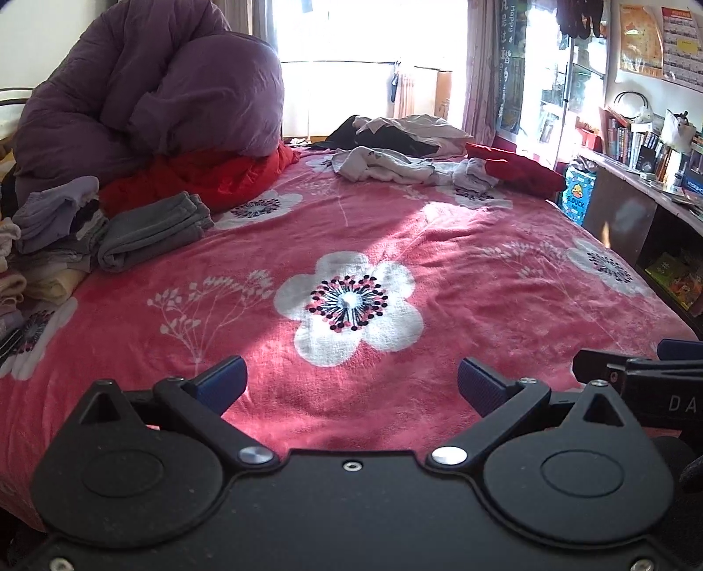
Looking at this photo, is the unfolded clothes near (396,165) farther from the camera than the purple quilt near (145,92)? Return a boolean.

true

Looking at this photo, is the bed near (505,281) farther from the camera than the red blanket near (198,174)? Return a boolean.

false

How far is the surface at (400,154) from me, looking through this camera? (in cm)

98.9 centimetres

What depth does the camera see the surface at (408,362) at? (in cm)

38.9 centimetres

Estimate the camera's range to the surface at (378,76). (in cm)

312.3 centimetres

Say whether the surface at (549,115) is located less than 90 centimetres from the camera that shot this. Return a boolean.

false

